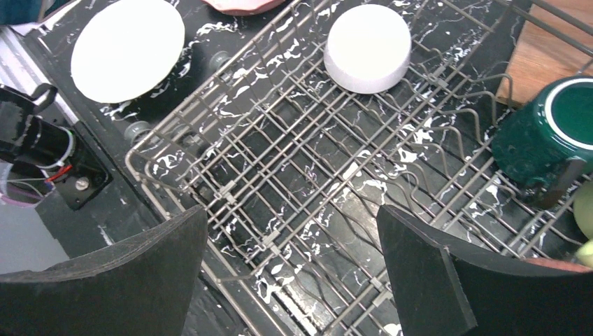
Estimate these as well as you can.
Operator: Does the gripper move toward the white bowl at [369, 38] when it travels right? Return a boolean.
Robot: True
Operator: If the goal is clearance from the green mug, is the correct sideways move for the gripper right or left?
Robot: Left.
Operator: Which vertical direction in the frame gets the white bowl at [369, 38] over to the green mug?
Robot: Down.
